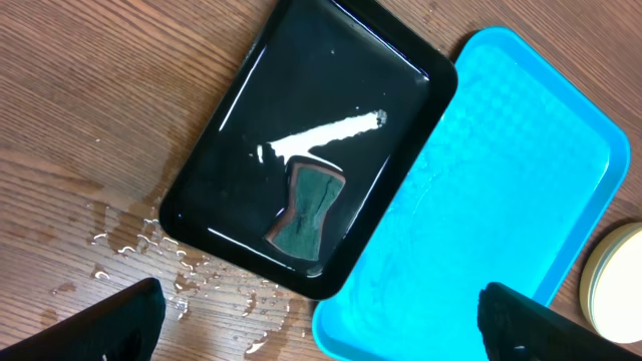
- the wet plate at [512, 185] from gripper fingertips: 38.8 cm
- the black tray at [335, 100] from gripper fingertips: 25.9 cm
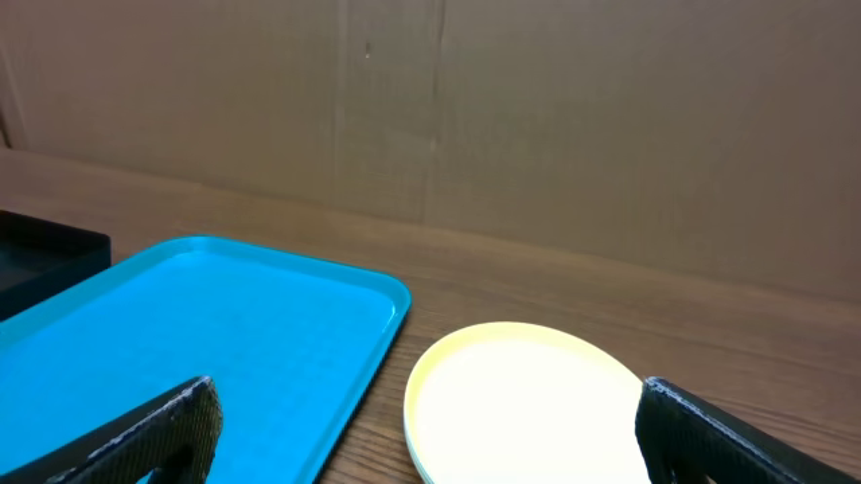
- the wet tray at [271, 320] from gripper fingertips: 35.1 cm
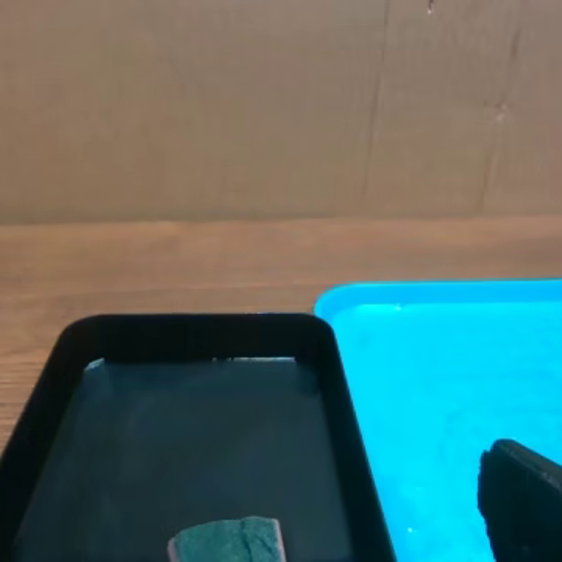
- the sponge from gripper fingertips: 15.6 cm
